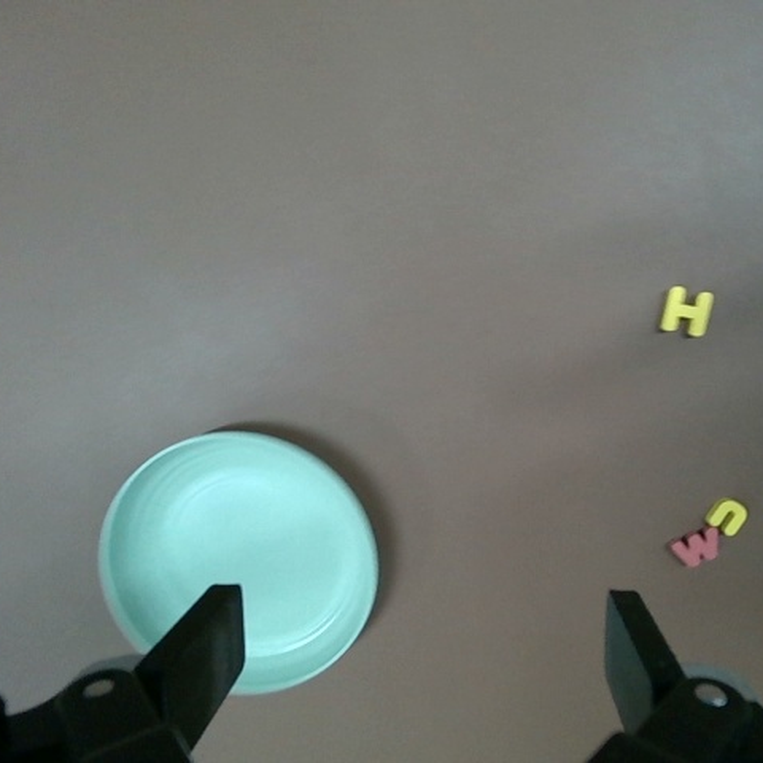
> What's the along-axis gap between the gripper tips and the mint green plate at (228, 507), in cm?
29.0 cm
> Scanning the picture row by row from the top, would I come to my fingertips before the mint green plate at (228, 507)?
no
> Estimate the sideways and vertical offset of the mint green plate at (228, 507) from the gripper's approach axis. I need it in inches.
left: 6.5 in and down: 2.1 in
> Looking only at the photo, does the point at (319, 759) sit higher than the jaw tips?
no
